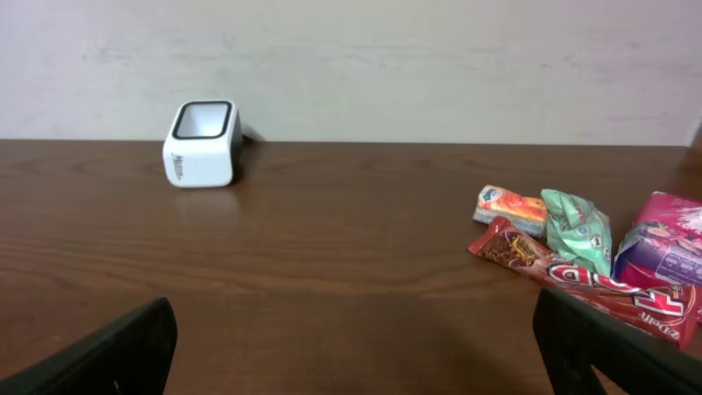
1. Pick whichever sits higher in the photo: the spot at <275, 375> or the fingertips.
The fingertips
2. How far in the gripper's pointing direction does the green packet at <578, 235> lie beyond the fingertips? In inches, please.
~8.6 inches
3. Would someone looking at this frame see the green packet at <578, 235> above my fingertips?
Yes
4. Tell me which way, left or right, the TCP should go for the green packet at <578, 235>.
Right
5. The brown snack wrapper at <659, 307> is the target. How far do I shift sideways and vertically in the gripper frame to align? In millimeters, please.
231 millimeters right and 113 millimeters down
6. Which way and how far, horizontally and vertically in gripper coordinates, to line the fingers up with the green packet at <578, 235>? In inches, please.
8.6 inches right and 4.0 inches down
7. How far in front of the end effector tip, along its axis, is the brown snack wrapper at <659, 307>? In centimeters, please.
~13.4 centimeters
